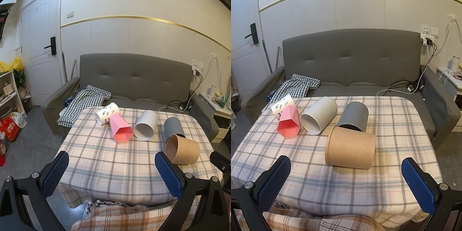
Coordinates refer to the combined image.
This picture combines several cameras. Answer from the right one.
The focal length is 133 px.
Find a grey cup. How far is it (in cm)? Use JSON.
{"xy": [354, 116], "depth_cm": 30.6}
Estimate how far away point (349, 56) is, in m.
0.921
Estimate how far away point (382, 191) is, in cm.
22.4
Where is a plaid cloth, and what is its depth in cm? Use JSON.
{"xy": [390, 125], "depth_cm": 36.8}
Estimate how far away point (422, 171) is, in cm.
7.9
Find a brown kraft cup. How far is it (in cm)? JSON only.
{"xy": [350, 150], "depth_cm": 22.9}
